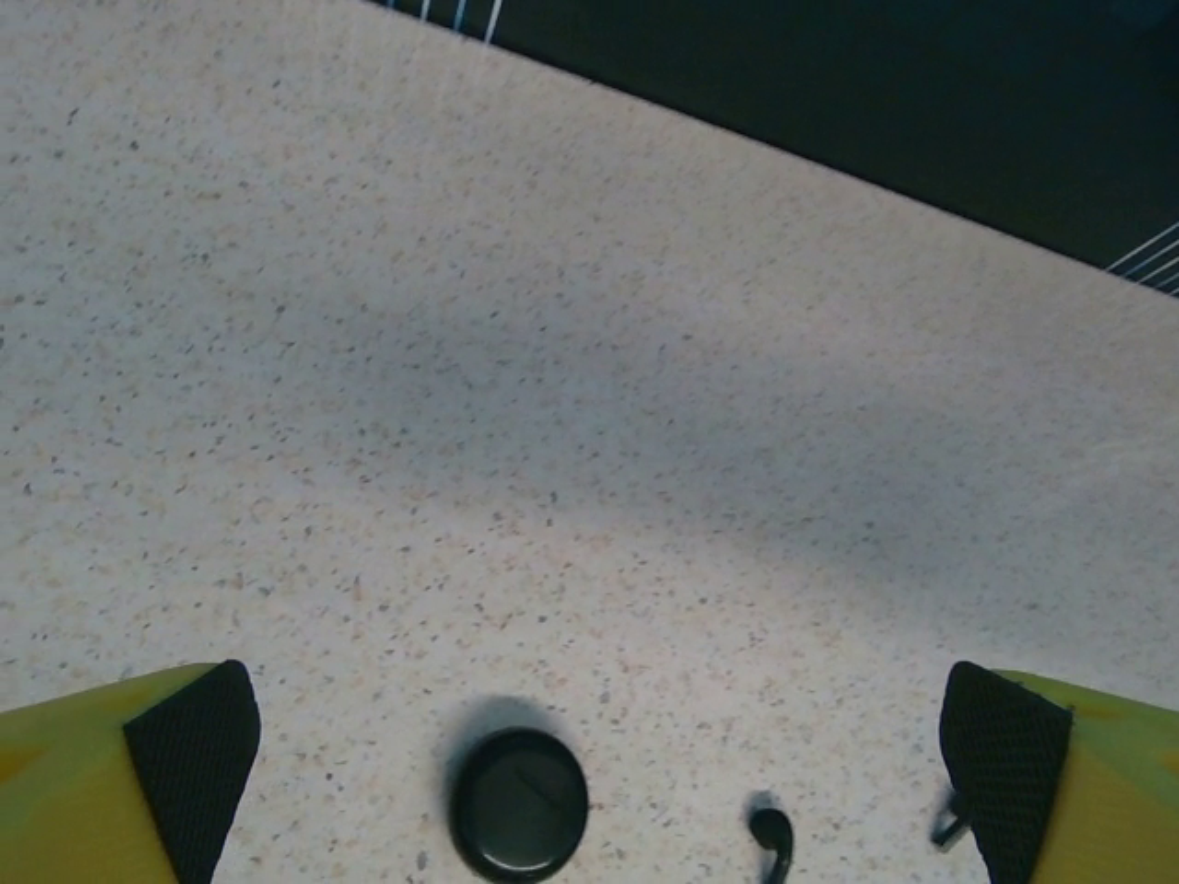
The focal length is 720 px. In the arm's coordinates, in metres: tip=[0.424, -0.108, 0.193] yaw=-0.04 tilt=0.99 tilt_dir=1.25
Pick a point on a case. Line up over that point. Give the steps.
Case: pixel (520, 805)
Going straight down, the gripper lands at: (395, 758)
Gap right in the image ≈ 0.040 m
Gap up in the image ≈ -0.014 m
Image right, in the arm's axes = (cos(yaw), sin(yaw)) = (cos(-0.04), sin(-0.04)) = (0.999, -0.040)
Image up, in the arm's axes = (-sin(yaw), cos(yaw)) = (0.040, 0.999)
Move = gap right × image right + gap up × image up = 0.040 × (0.999, -0.040) + (-0.014) × (0.040, 0.999) = (0.039, -0.016) m
New position = tip + move = (0.424, -0.108) + (0.039, -0.016) = (0.463, -0.124) m
Distance to move = √(0.039² + (-0.016)²) = 0.042 m
Lined up before the move (within 0.02 m)? 0.042 ≥ 0.02, so no
